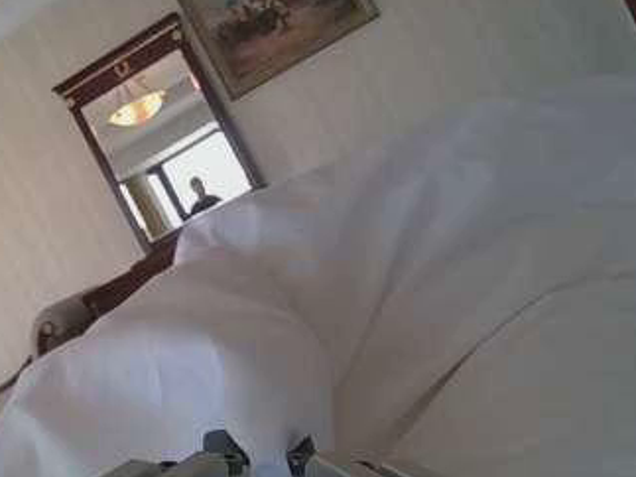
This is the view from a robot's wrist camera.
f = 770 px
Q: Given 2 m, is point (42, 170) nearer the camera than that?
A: no
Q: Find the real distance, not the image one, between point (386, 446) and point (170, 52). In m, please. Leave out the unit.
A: 3.49
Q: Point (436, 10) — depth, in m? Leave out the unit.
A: 3.64
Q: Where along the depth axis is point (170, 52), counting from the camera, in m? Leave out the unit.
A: 3.75
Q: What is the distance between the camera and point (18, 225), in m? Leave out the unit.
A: 3.99
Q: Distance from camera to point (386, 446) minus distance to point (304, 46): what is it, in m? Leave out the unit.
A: -3.20
